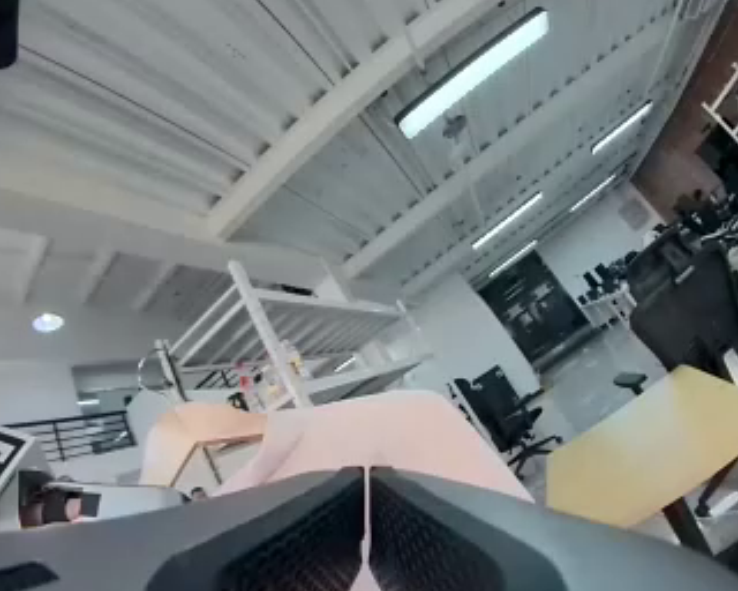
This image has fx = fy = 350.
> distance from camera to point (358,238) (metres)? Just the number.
3.75
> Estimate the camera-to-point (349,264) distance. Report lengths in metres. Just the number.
3.99
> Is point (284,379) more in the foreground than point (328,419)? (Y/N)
N
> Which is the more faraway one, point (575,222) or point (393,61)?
point (575,222)
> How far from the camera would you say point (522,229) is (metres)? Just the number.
5.42
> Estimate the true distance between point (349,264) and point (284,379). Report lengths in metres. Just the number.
2.84
